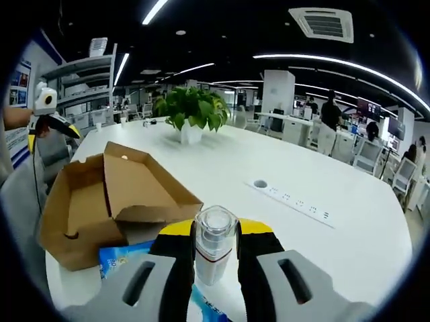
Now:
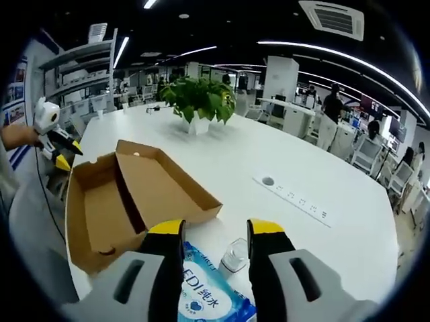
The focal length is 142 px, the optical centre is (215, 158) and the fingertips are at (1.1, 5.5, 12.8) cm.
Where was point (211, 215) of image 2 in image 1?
[189, 213]
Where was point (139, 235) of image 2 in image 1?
[103, 222]
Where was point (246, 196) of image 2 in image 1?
[235, 198]
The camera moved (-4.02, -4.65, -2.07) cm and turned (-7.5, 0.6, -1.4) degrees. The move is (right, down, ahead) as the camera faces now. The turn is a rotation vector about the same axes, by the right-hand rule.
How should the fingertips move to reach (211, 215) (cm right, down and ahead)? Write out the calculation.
Same point in image 1: (189, 213)
Lens distortion: small
With the camera's turn undone = (189, 213) rotated by (7.5, -0.6, 1.4) degrees = (187, 192)
Shift in x = 187 − 211 = -24 px
Pixels from centre = 187 − 215 = -28 px
Depth = (focal length × move right − pixels from centre × move ahead) / shift = (142 × (-4.02) − (-28) × (-2.07)) / (-24) = (-570.84 − 57.96) / (-24) = -628.8 / (-24) = 26.2 cm
Right of the camera ≈ -0.9 cm
Down from the camera ≈ 11.3 cm
From the fingertips = (right, down, depth) − fingertips = (-0.9, 11.3, 26.2) − (1.1, 5.5, 12.8) = (-2.0, 5.8, 13.4) cm
Between the fingers? no
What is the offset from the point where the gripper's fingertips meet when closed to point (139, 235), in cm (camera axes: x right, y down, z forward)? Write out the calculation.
Same point in image 1: (103, 222)
Lens distortion: noticeable, but triangulation still works here
With the camera's turn undone = (103, 222) rotated by (7.5, -0.6, 1.4) degrees = (105, 199)
Shift in y = 199 − 235 = -36 px
Pixels from centre = 199 − 158 = 41 px
Depth = (focal length × move down − pixels from centre × move ahead) / shift = (142 × (-4.65) − 41 × (-2.07)) / (-36) = (-660.3 − (-84.87)) / (-36) = -575.43 / (-36) = 16.0 cm
Right of the camera ≈ -11.0 cm
Down from the camera ≈ 11.2 cm
From the fingertips = (right, down, depth) − fingertips = (-11.0, 11.2, 16.0) − (1.1, 5.5, 12.8) = (-12.1, 5.7, 3.2) cm
Between the fingers? no
